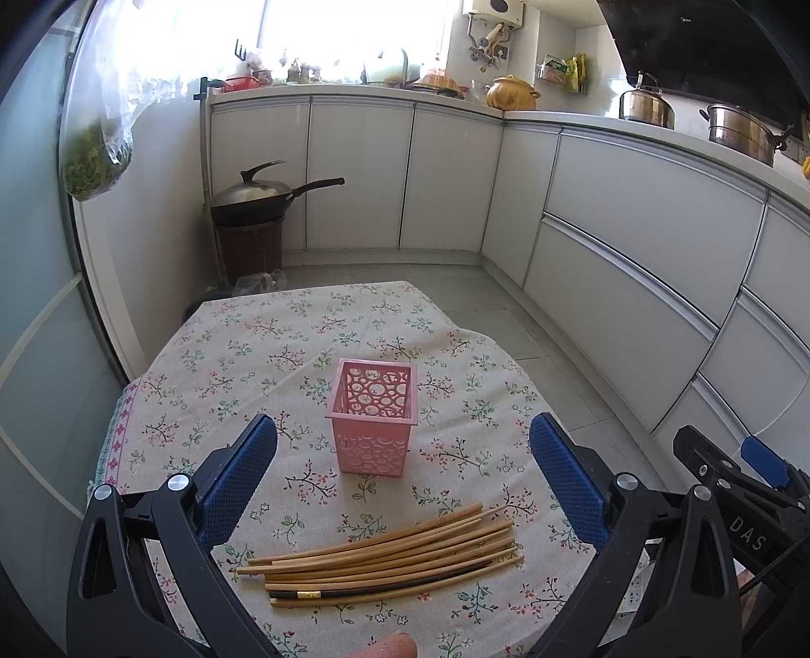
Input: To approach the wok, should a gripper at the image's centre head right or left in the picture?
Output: left
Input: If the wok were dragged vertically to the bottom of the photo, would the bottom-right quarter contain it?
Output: no
